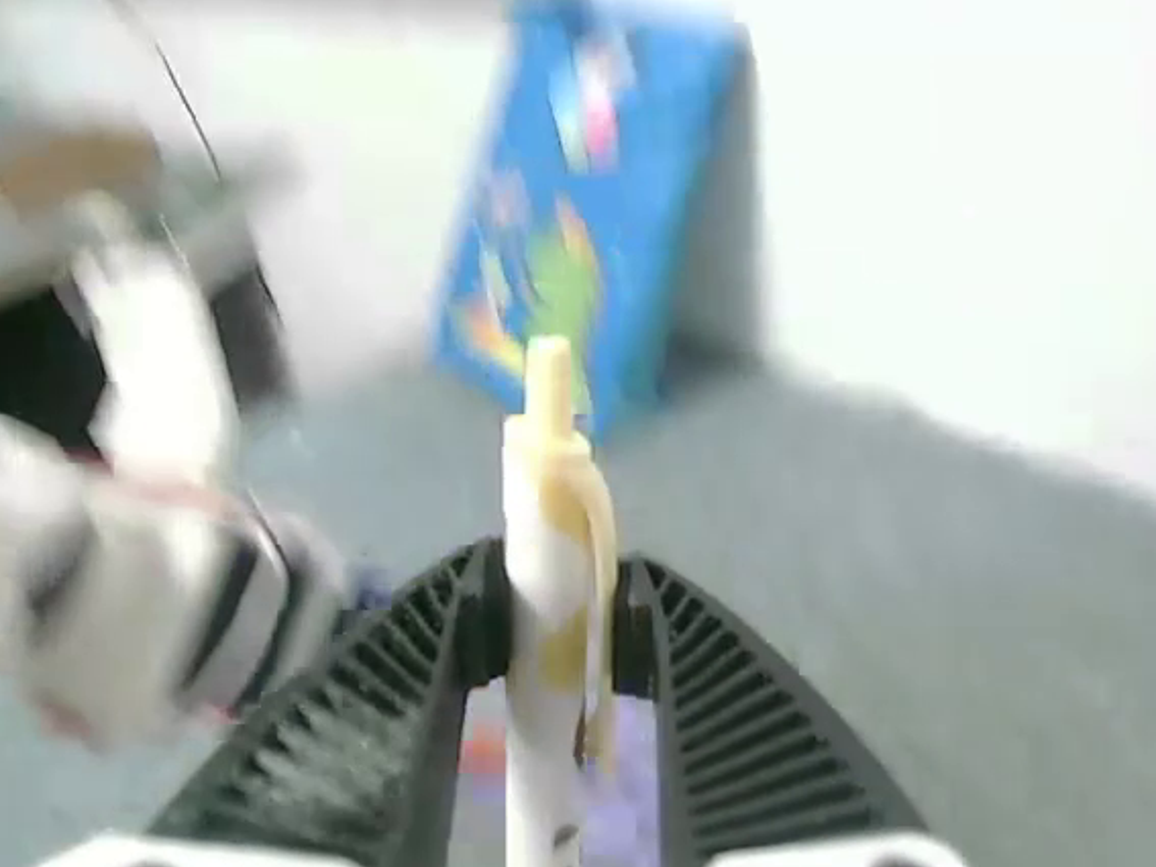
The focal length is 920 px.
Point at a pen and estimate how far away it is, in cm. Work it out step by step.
Pixel: (549, 596)
Edges: (512, 620), (609, 619)
Span in pixels = √((609 - 512)² + (620 - 619)²) = 97 px
True span ≈ 1.4 cm
Depth = focal length · true span / span in pixels = 920 · 1.4 / 97 = 13.3 cm
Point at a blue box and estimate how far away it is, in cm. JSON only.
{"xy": [594, 231], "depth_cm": 59.7}
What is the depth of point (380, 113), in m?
0.82
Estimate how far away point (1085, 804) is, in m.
0.36
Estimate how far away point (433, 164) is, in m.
0.80
